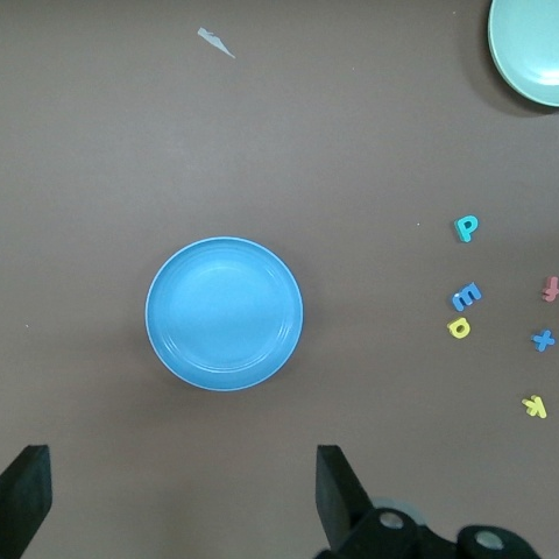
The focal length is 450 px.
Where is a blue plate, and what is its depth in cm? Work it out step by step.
Location: (224, 308)
Edges: (146, 314), (302, 314)
Span in pixels = 302 - 146 = 156 px
Actual span ~ 19.6 cm
Distance from the camera = focal length * actual span / span in pixels = 450 * 19.6 / 156 = 56.5 cm
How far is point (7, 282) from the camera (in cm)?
57.7
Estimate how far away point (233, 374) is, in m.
0.59
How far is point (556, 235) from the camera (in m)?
0.59
